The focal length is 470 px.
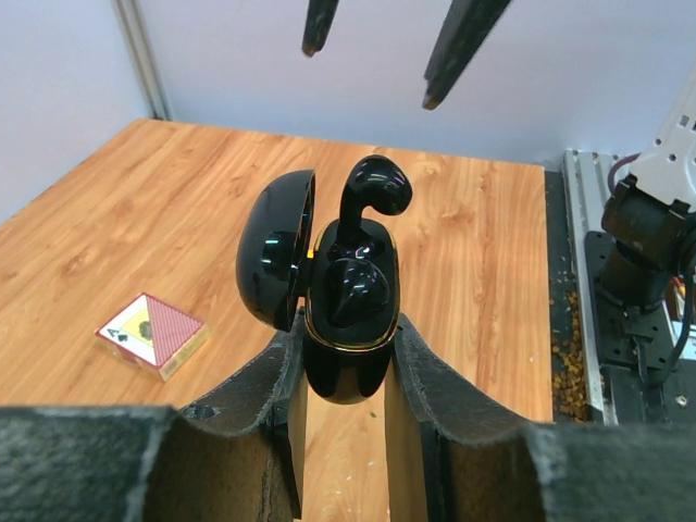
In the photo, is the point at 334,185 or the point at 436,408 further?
the point at 334,185

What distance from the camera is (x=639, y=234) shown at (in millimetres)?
423

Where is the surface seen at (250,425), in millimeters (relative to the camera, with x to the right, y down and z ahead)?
(-14, 23, 65)

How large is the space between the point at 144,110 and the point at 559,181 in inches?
28.91

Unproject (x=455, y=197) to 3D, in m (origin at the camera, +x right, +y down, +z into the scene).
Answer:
(0.150, -0.089, 0.658)

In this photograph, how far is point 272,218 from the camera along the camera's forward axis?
0.359 feet

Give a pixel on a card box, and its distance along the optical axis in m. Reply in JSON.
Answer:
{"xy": [149, 332], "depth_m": 0.469}

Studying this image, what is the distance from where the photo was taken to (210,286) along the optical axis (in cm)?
54.2

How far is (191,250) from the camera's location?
0.588 metres

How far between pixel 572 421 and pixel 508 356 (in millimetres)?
80

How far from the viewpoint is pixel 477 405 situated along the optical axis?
8.0 centimetres

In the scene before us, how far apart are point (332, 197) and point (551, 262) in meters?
0.300

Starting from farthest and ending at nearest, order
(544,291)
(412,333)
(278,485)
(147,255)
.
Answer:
(147,255) > (544,291) > (412,333) > (278,485)

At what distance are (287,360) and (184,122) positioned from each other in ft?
2.974

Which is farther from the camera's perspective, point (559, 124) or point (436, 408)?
point (559, 124)

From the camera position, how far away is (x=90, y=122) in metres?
0.758

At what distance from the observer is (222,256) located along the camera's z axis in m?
0.579

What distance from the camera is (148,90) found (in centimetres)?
86.1
